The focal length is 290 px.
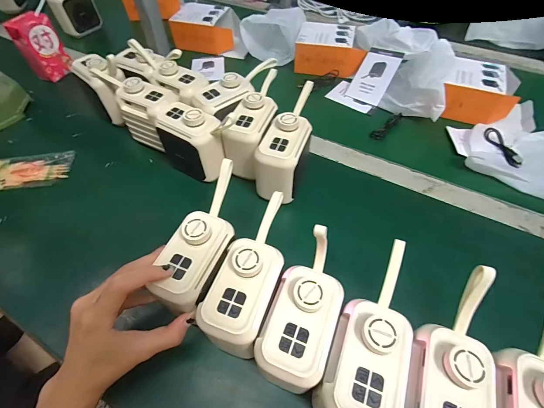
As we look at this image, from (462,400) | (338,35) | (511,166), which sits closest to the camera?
(462,400)

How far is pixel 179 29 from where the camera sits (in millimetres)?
631

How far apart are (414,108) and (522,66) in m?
0.329

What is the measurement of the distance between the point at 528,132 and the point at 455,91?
5.61 inches

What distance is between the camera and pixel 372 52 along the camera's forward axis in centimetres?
54.8

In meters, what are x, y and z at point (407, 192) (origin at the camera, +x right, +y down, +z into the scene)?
(0.195, -0.017, 0.413)

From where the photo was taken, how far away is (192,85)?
1.395 feet

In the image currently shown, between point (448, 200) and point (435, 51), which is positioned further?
point (435, 51)

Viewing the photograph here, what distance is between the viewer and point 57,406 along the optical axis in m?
0.234

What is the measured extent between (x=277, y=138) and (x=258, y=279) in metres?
0.179

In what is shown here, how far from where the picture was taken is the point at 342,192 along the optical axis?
0.425 meters

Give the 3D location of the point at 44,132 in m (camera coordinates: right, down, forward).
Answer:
(-0.408, -0.128, 0.516)

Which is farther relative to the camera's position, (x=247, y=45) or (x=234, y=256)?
(x=247, y=45)

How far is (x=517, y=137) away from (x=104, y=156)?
0.682 meters

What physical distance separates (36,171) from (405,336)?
0.531m

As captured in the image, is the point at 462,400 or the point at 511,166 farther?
the point at 511,166

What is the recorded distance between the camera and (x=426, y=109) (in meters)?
0.484

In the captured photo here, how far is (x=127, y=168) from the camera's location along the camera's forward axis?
1.532 feet

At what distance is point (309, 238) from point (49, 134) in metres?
0.494

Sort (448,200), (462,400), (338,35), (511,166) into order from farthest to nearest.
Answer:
(338,35) > (511,166) > (448,200) > (462,400)

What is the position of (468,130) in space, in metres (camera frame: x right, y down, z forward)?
(0.334, -0.125, 0.488)

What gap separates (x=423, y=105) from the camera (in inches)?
19.09

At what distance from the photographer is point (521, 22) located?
0.626 meters
